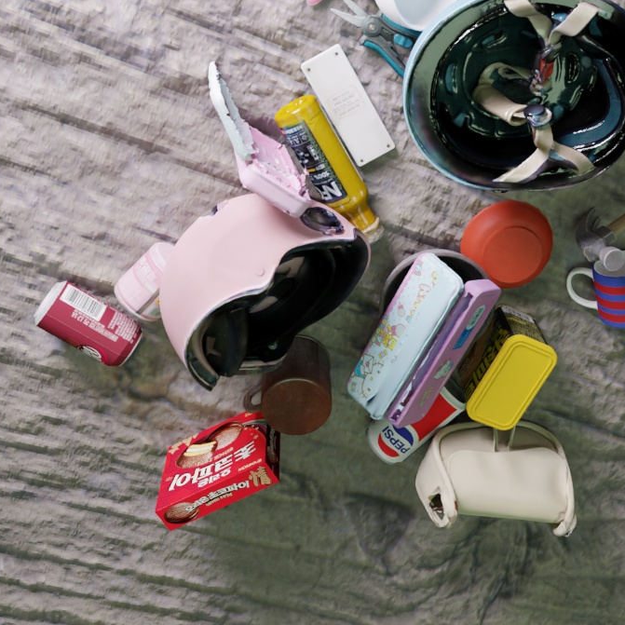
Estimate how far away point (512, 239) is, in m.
1.069
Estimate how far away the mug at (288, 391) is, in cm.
109.1
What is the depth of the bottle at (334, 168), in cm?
100.0
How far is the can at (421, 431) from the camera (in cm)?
115.9
